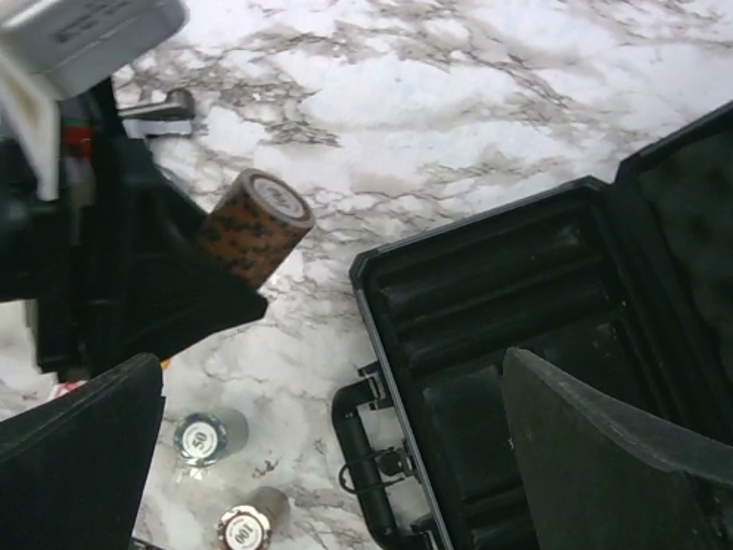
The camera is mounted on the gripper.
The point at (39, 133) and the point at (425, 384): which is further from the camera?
The point at (425, 384)
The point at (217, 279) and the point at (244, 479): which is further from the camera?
The point at (244, 479)
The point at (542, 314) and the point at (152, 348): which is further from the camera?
The point at (542, 314)
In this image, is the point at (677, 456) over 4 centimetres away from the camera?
Yep
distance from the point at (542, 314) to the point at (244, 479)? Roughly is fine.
28 centimetres
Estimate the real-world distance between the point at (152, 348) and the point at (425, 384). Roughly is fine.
27 centimetres
